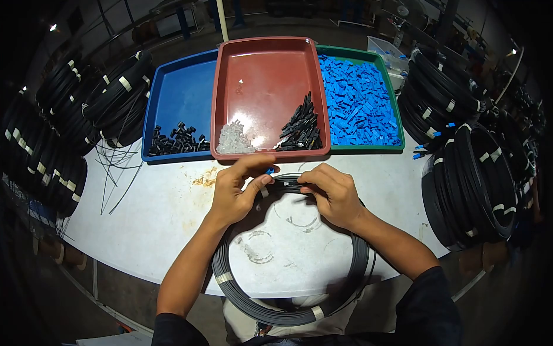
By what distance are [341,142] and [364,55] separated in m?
0.314

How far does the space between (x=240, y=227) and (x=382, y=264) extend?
300mm

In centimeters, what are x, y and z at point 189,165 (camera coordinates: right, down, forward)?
(-21.6, -1.7, 41.3)

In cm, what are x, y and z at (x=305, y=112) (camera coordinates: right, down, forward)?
(7.1, -14.9, 42.7)

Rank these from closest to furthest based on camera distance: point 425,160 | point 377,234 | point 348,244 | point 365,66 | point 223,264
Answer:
point 377,234, point 223,264, point 348,244, point 425,160, point 365,66

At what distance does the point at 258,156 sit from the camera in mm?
254

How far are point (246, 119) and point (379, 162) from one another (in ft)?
1.168

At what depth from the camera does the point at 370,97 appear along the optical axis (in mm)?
425

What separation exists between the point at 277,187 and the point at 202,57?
46.0 centimetres

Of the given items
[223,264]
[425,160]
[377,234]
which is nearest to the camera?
[377,234]

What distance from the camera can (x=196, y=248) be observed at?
260 mm

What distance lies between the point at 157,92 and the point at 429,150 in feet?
2.787

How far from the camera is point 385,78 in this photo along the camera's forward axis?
419 millimetres

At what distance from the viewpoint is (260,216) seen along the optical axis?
0.356 metres

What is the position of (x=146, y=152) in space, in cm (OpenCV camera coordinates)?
(-35.8, -5.7, 40.3)

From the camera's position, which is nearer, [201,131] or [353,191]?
[353,191]

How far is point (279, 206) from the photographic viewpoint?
1.201 feet

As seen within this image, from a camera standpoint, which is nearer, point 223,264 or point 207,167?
point 223,264

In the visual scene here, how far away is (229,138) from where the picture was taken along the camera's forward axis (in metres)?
0.412

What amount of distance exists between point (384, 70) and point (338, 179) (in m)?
0.424

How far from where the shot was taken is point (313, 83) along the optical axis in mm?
420

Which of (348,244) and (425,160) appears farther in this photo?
(425,160)

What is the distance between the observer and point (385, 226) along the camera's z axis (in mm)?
272
